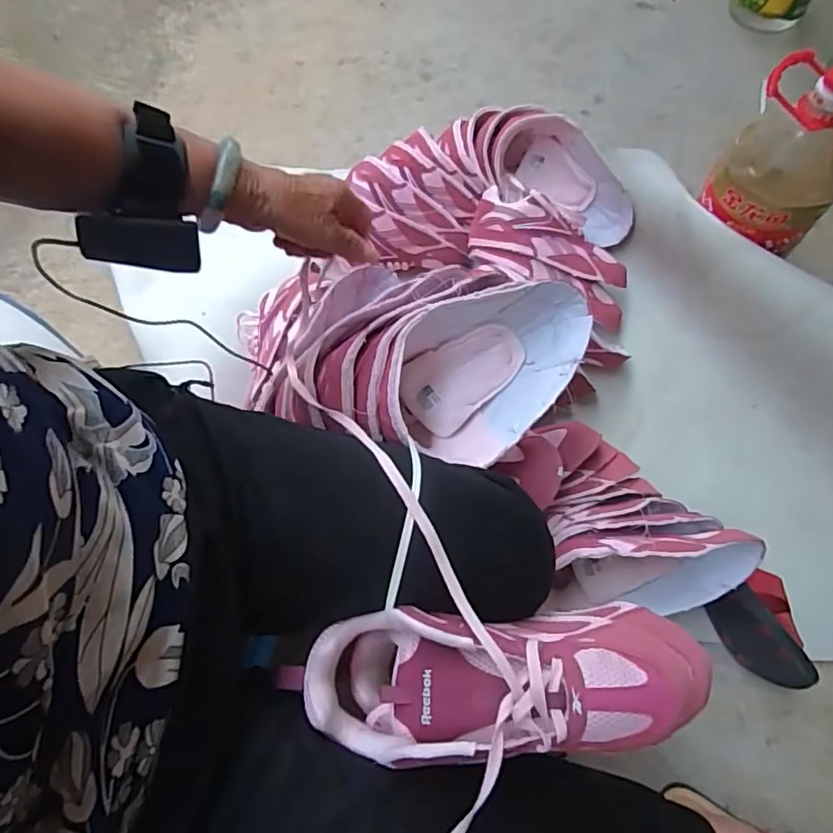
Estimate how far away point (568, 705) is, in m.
0.362
